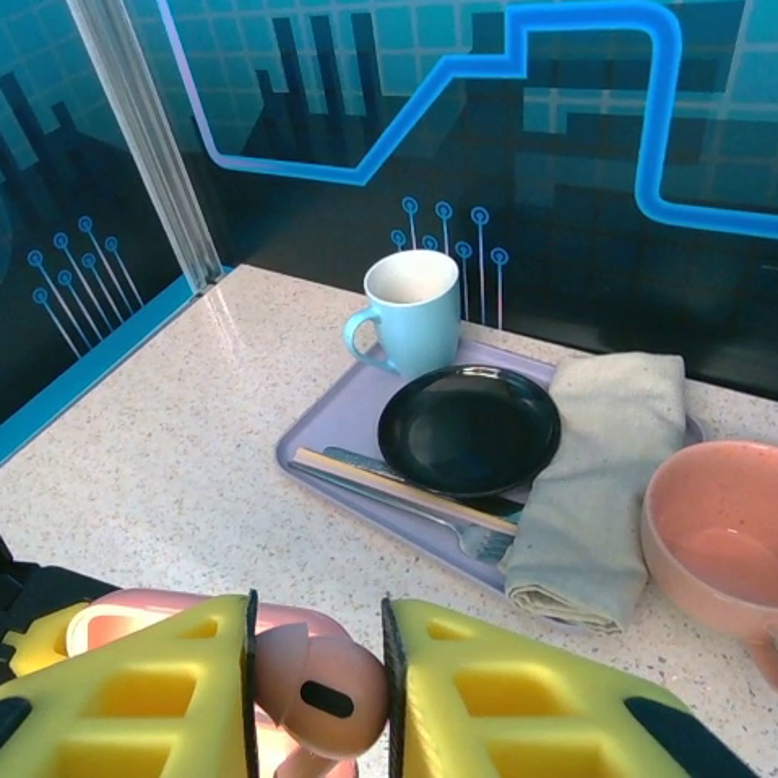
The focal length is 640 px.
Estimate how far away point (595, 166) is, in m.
0.49
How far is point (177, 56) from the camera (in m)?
0.68
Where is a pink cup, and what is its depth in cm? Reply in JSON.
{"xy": [743, 541], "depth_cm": 42.5}
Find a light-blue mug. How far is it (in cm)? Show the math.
Location: (414, 307)
Edges: (387, 371), (436, 252)
Size in pixels = sqrt((436 - 387)^2 + (371 - 252)^2) = 129 px
Physical size ≈ 11.8 cm
Distance = focal length * physical size / size in pixels = 640 * 11.8 / 129 = 58.5 cm
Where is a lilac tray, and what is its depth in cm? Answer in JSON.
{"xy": [337, 429], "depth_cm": 58.9}
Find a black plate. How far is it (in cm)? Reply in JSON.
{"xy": [465, 429], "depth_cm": 54.3}
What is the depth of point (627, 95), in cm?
44.2
